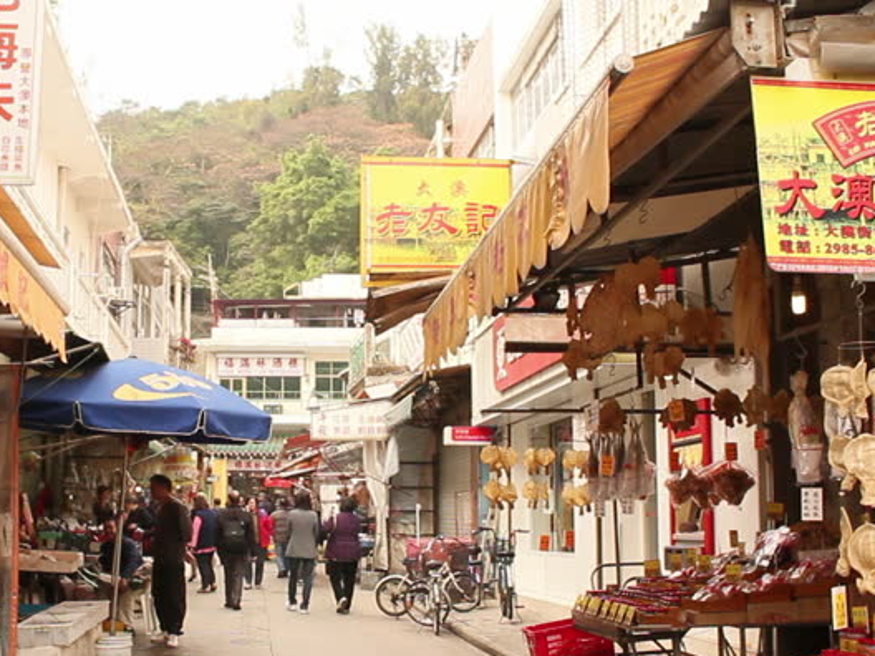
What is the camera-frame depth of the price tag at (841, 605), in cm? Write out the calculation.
Edges: (838, 585), (841, 630)
Real span across the line of sight ≈ 22.8 cm
Span in pixels = sqrt((841 - 838)^2 + (630 - 585)^2) = 45 px
Focal length ≈ 1040 px
Depth = focal length * real span / span in pixels = 1040 * 22.8 / 45 = 526.9 cm
